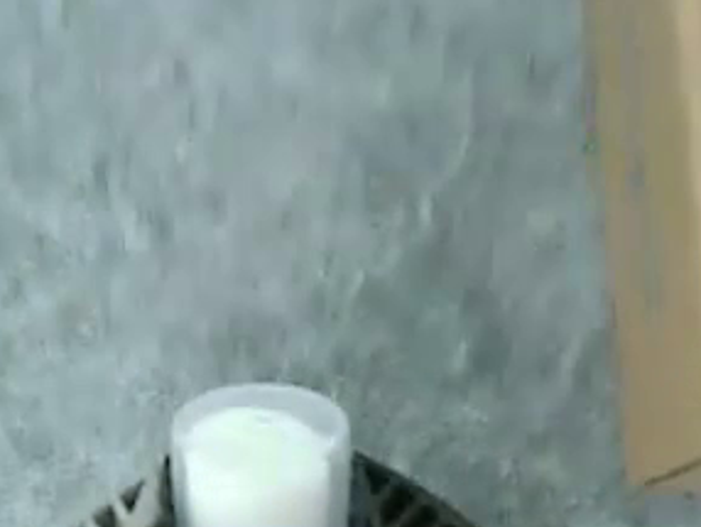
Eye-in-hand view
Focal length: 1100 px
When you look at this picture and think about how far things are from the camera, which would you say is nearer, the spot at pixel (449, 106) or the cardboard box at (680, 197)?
the cardboard box at (680, 197)
